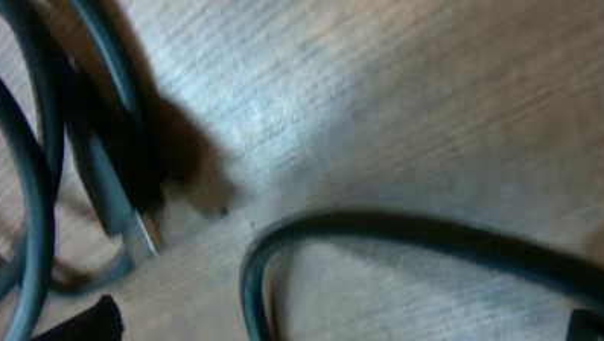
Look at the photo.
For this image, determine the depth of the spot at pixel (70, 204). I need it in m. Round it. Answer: Roughly 0.16 metres
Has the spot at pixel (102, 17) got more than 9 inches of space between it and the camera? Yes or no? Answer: No
